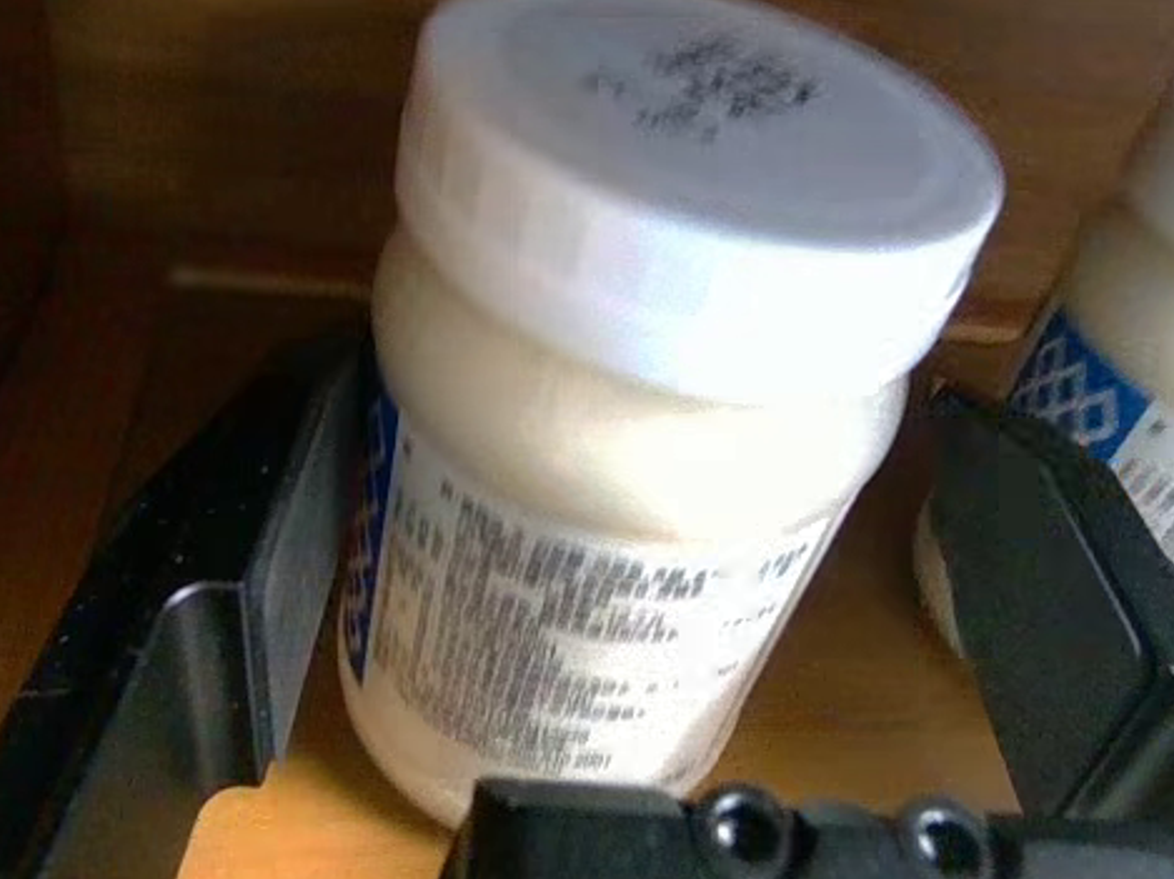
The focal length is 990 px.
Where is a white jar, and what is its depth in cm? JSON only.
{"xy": [684, 246], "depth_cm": 7.0}
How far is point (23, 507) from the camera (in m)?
0.15
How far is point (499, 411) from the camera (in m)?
0.08
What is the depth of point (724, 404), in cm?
7.9
